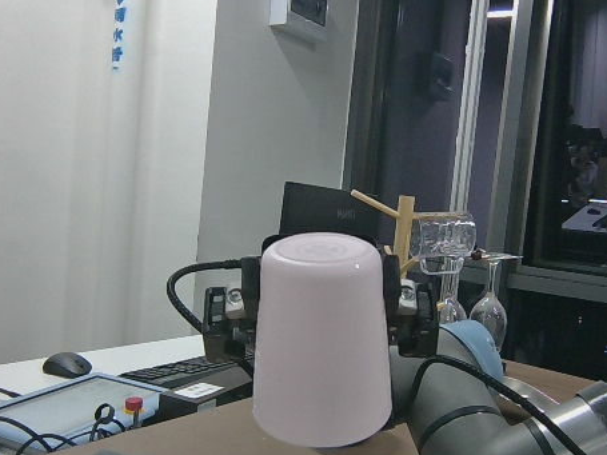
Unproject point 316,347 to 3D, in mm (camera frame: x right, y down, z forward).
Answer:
(8, 71, 366)

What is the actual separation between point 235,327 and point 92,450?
42.9 cm

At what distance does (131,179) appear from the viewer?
104.40 inches

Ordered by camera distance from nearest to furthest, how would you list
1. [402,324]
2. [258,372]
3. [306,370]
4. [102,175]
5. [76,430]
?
[306,370], [258,372], [402,324], [76,430], [102,175]

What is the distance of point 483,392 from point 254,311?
222 millimetres

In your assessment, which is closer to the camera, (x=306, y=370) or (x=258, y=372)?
(x=306, y=370)

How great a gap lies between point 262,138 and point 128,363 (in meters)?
1.47

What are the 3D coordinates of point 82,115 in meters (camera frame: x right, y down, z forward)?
(-0.901, -0.455, 2.636)

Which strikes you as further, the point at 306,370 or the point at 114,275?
the point at 114,275

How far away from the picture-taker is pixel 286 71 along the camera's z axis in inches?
109.97

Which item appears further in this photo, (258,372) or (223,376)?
(223,376)

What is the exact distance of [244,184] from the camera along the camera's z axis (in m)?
2.69

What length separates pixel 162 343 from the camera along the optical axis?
1680mm

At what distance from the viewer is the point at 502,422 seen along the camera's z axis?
475 millimetres

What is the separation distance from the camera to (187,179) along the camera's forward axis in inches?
99.88

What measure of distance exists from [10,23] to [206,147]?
0.82 metres

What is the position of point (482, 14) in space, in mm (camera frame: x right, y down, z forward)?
(403, -481, 1401)

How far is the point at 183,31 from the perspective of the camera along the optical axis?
2529 mm

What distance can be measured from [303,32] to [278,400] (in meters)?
2.59

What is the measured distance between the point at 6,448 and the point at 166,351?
68.1 centimetres

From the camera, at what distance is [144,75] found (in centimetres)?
263.7

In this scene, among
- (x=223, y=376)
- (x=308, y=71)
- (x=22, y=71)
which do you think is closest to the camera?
(x=223, y=376)

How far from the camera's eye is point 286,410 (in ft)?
1.22
